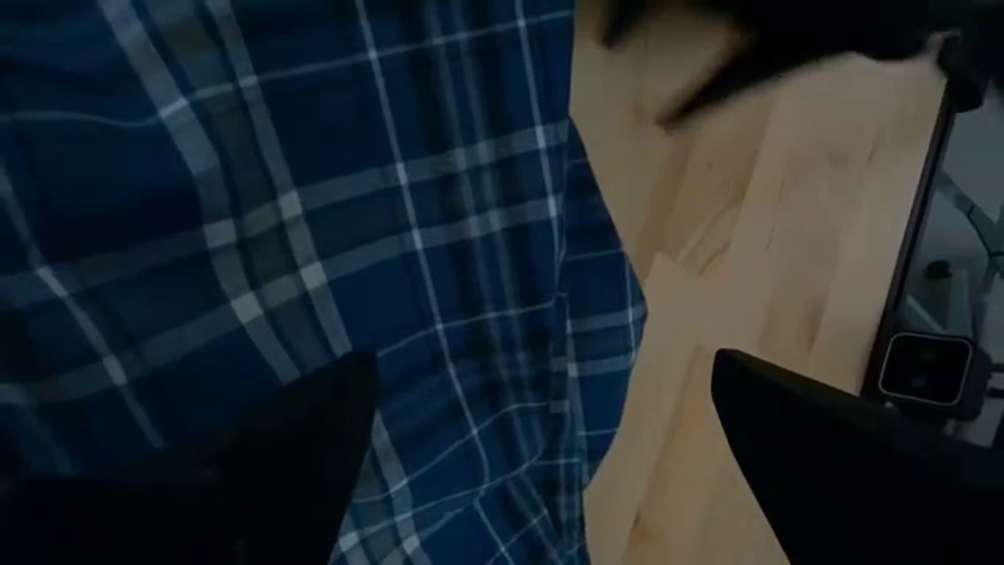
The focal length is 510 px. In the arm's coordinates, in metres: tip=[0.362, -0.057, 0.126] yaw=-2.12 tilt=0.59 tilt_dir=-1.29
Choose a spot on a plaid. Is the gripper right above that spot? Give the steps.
Plaid: at (316, 236)
Where the gripper would land: (413, 351)
Error right in the image ≈ -0.044 m
Error up in the image ≈ 0.042 m
Image right, in the arm's axes = (cos(yaw), sin(yaw)) = (cos(-2.12), sin(-2.12)) = (-0.522, -0.853)
Image up, in the arm's axes = (-sin(yaw), cos(yaw)) = (0.853, -0.522)
Move = error right · image right + error up · image up = -0.044 · (-0.522, -0.853) + 0.042 · (0.853, -0.522) = (0.059, 0.016) m
Target = tip + move = (0.362, -0.057) + (0.059, 0.016) = (0.421, -0.041) m
Length of the move = √(0.059² + 0.016²) = 0.061 m
Lined up (within 0.02 m)? 0.061 ≥ 0.02, so no
